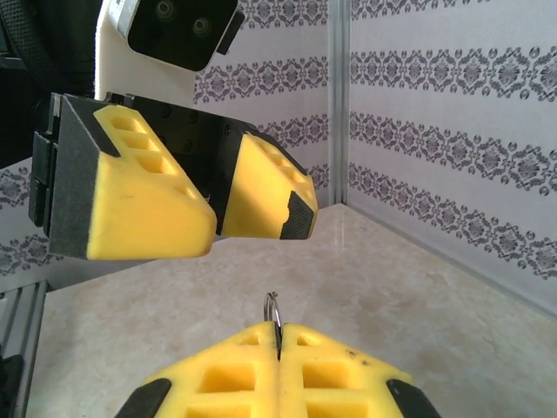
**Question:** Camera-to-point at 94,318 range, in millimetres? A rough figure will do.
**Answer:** 587 mm.

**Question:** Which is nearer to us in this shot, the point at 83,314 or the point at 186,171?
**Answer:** The point at 186,171.

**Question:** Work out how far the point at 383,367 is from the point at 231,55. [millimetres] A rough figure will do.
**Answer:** 748 mm.

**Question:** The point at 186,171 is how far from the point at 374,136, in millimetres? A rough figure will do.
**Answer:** 696 mm.

